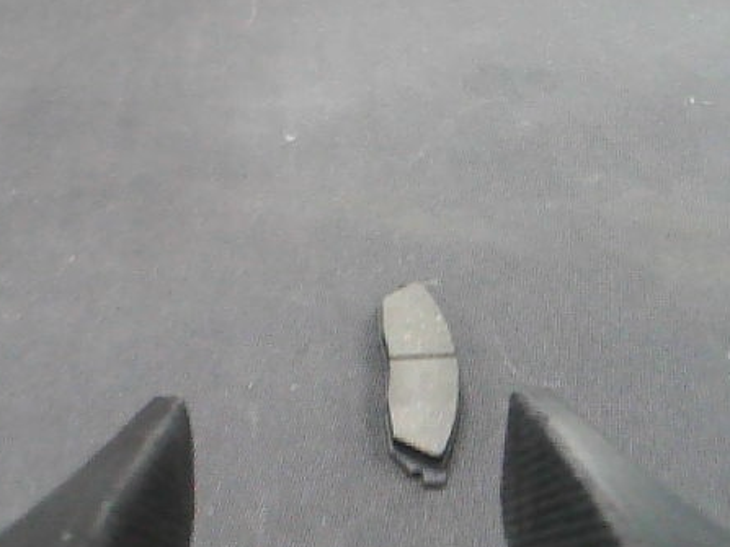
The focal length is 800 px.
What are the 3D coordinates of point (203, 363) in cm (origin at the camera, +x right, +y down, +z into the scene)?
(-8.0, 4.4, 39.9)

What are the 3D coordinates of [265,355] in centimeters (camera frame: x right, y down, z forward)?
(-5.0, 4.1, 40.2)

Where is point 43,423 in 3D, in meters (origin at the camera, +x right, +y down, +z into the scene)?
(-0.149, 0.070, 0.374)

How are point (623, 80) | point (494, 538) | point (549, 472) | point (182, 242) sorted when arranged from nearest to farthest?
point (549, 472) → point (494, 538) → point (182, 242) → point (623, 80)

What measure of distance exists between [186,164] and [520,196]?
210 mm

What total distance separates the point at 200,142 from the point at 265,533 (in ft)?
0.905

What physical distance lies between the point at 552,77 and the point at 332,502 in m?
0.363

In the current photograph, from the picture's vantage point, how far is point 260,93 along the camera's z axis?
563 millimetres

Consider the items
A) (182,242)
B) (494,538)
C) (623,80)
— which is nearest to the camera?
(494,538)

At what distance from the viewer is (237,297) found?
1.405 ft

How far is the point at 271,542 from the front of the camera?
13.25 inches

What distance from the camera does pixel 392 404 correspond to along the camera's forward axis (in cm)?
36.9

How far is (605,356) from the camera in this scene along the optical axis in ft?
1.325

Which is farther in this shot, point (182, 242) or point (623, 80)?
point (623, 80)

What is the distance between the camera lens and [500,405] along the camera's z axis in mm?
383

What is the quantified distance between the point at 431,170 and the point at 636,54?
211mm

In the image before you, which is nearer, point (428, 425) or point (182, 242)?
point (428, 425)

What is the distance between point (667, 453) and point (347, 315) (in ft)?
0.540

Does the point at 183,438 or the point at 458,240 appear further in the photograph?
the point at 458,240

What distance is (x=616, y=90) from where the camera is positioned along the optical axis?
566 millimetres

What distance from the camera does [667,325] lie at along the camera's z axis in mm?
418

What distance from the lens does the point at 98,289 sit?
43.2cm

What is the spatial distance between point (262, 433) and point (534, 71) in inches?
13.79
